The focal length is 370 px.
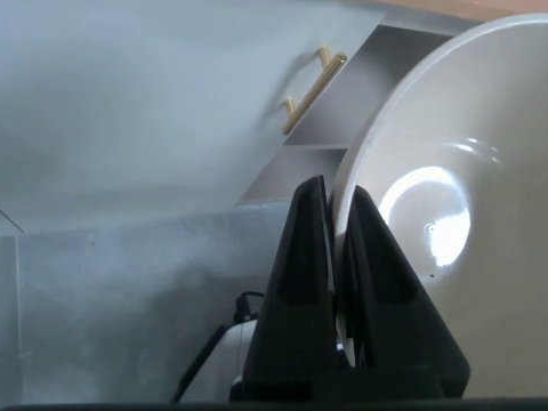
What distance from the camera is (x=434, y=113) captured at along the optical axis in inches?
5.39

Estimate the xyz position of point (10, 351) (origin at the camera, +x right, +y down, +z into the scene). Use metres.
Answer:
(-0.454, 0.253, 0.669)

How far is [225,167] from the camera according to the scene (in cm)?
58.8

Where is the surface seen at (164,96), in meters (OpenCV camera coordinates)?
(-0.106, -0.107, 0.372)

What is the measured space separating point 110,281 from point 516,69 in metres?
0.823

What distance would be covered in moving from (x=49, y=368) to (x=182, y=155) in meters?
0.534

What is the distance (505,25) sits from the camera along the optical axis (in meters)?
0.104

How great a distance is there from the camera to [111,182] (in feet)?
1.806

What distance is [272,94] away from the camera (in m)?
0.404

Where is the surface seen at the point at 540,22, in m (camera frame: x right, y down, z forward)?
(0.080, -0.055, 0.104)

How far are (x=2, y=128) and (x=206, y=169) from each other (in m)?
0.261

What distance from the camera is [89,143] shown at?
1.410ft

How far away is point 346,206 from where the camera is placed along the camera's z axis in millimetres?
94

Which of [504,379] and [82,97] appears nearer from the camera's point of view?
[504,379]

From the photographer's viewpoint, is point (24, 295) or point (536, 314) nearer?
point (536, 314)

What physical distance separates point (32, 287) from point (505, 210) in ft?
2.735

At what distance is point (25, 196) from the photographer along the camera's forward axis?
0.549 m

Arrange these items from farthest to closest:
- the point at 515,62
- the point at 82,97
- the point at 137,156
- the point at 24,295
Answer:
the point at 24,295
the point at 137,156
the point at 82,97
the point at 515,62

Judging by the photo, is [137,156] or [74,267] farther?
[74,267]

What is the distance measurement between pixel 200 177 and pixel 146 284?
34.4 cm

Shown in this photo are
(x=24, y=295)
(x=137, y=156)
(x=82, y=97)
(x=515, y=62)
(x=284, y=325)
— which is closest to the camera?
(x=284, y=325)

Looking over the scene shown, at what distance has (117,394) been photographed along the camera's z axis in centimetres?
76.5

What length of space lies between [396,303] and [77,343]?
838 mm
